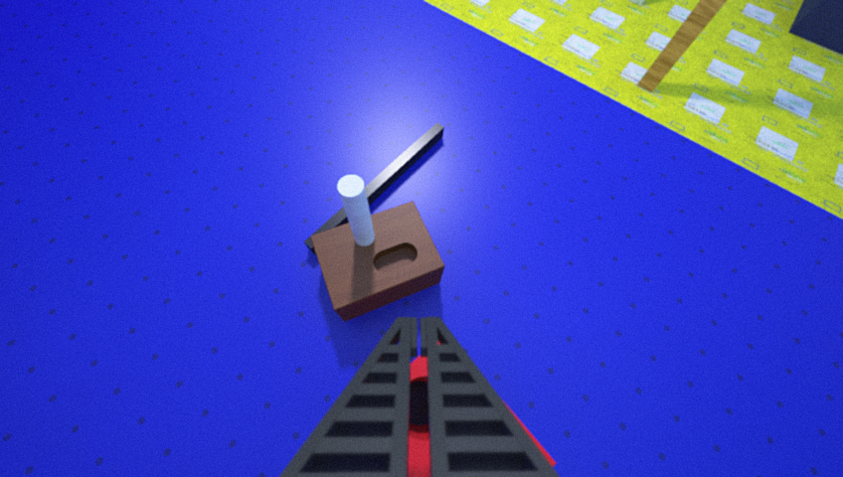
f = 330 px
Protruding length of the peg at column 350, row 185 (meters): 0.065 m
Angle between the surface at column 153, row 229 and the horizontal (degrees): 0°
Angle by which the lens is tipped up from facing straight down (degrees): 25°
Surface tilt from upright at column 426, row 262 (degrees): 90°
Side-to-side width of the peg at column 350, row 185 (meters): 0.014 m
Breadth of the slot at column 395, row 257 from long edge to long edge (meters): 0.017 m
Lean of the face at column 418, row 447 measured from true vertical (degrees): 90°
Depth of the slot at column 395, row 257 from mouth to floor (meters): 0.011 m
